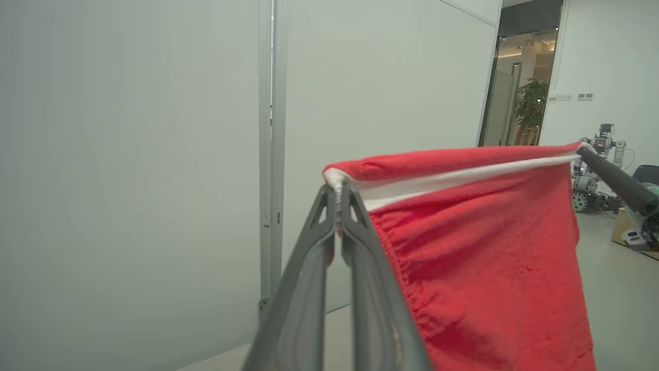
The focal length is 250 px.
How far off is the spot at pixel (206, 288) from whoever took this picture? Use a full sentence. Along the camera's viewing axis, the spot at pixel (206, 288) is 675 millimeters out.
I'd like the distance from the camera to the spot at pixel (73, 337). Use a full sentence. The distance between the lens and the spot at pixel (73, 337) is 540 millimeters.
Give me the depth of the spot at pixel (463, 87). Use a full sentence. Measured from the camera, the spot at pixel (463, 87) is 1048 millimeters away.
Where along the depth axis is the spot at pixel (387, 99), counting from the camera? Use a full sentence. The z-distance from the camera to the spot at pixel (387, 99) is 862 millimeters.
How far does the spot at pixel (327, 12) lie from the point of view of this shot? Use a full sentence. The range from the camera to the spot at pixel (327, 12) is 691 millimeters.
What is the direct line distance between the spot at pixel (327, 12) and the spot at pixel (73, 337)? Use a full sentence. The straight-line distance between the spot at pixel (327, 12) and the spot at pixel (73, 337) is 1032 millimeters.
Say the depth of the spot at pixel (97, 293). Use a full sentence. The camera sees the spot at pixel (97, 293) at a depth of 549 millimeters.
